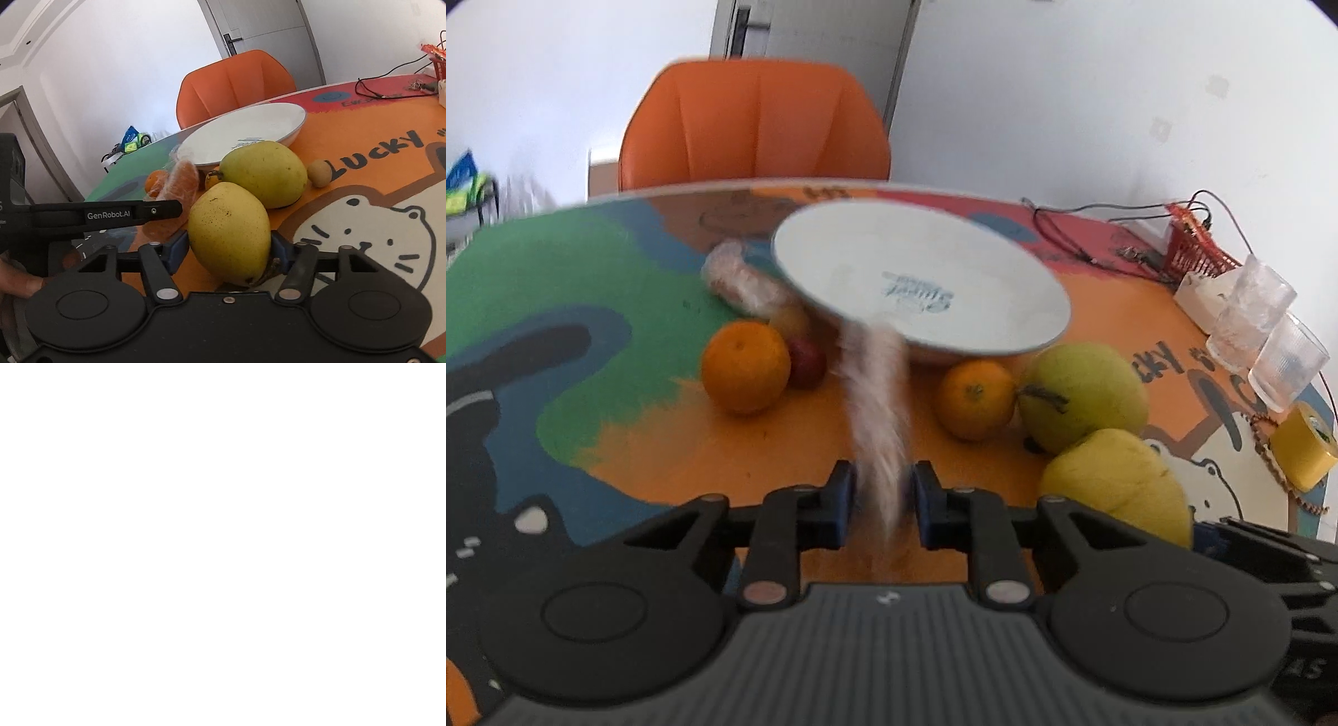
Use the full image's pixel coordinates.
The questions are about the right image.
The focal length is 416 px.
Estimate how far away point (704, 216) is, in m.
0.349
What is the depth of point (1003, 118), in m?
1.135
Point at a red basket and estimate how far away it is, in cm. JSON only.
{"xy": [1195, 251], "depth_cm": 50.5}
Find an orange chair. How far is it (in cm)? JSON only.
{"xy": [755, 123], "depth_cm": 62.2}
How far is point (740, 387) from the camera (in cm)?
16.8
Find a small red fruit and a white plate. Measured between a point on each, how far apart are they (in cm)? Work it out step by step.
Small red fruit: pixel (807, 361), depth ≈ 19.9 cm
White plate: pixel (920, 284), depth ≈ 30.3 cm
Gap in the image plane ≈ 8.7 cm
Depth gap = 30.3 - 19.9 = 10.4 cm
Distance = √(gap in the image plane² + depth gap²) = √(8.7² + 10.4²) = 13.6 cm
